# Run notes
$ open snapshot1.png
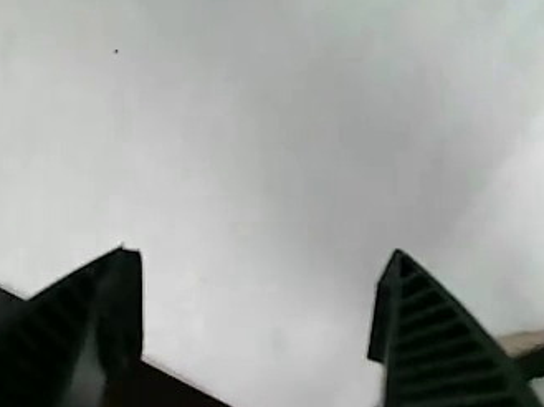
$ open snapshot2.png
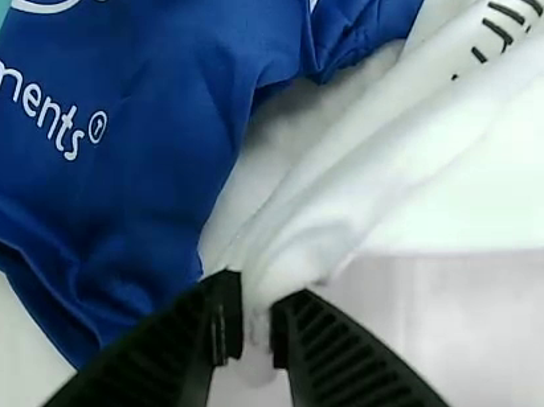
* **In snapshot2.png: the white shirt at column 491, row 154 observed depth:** 174 millimetres
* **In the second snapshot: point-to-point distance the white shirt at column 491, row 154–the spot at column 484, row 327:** 67 millimetres
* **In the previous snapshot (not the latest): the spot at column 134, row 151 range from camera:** 238 millimetres
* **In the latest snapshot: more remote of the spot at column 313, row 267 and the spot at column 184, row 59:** the spot at column 184, row 59
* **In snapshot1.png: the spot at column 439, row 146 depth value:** 239 millimetres
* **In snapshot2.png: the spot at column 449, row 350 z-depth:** 213 millimetres
